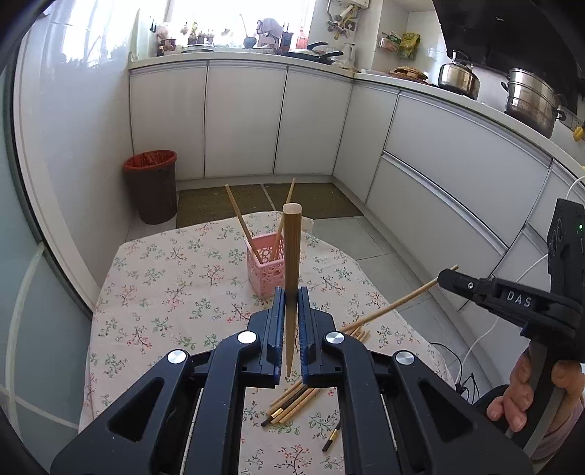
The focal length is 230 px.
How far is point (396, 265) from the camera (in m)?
0.96
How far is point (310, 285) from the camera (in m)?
0.47
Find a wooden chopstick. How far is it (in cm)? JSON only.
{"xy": [251, 243], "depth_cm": 38.7}
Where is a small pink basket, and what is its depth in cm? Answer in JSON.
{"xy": [265, 276], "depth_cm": 38.9}
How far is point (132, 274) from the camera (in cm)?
40.9
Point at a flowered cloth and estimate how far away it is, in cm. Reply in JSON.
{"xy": [177, 287], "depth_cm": 41.3}
